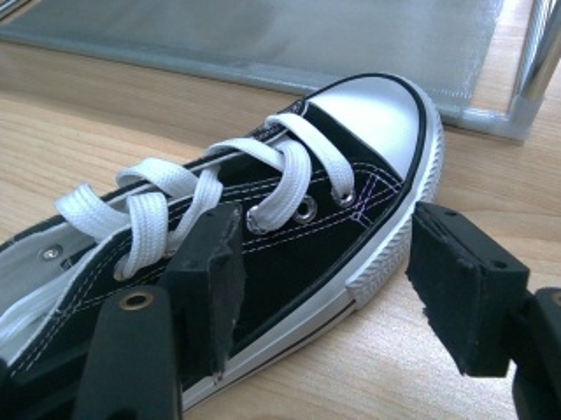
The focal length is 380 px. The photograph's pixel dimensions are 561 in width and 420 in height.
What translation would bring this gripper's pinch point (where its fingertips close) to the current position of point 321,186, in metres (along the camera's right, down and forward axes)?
(0.002, -0.015, 0.025)

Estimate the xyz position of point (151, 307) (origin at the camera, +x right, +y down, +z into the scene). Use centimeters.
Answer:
(-2.2, 1.7, 6.6)

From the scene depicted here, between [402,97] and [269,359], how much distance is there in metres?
0.124

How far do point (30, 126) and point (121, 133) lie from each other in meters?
0.078

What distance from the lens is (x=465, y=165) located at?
19.4 cm

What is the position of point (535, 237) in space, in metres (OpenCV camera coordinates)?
(0.115, 0.012, 0.166)

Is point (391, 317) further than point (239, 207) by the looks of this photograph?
Yes

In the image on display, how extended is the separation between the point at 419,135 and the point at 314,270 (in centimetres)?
7.3

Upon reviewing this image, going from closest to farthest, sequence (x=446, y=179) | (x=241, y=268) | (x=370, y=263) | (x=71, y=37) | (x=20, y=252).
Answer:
(x=241, y=268) < (x=20, y=252) < (x=370, y=263) < (x=446, y=179) < (x=71, y=37)

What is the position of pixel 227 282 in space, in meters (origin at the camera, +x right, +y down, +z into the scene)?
(-0.011, 0.015, 0.080)

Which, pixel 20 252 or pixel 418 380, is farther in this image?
pixel 418 380

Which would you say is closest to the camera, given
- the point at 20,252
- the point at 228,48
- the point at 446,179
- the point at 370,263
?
the point at 20,252

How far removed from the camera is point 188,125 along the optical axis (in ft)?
0.818

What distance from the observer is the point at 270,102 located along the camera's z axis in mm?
249

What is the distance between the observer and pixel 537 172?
185 millimetres

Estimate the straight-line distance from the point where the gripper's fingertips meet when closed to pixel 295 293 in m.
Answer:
0.033

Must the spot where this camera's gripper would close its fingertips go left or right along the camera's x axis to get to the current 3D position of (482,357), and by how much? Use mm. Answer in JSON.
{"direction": "right", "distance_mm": 27}

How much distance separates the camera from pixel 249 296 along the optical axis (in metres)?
0.132

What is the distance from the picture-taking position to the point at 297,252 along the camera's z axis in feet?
0.442

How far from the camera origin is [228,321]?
0.081 m

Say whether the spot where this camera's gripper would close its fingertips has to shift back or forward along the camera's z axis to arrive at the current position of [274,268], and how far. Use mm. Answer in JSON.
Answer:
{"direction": "forward", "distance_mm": 21}

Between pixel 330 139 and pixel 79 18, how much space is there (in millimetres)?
330

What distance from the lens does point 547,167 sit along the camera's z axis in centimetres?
18.6

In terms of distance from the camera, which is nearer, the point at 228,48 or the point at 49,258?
the point at 49,258

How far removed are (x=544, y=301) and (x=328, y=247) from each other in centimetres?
7.9

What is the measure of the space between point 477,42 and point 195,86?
0.195m

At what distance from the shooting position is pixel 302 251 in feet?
0.444
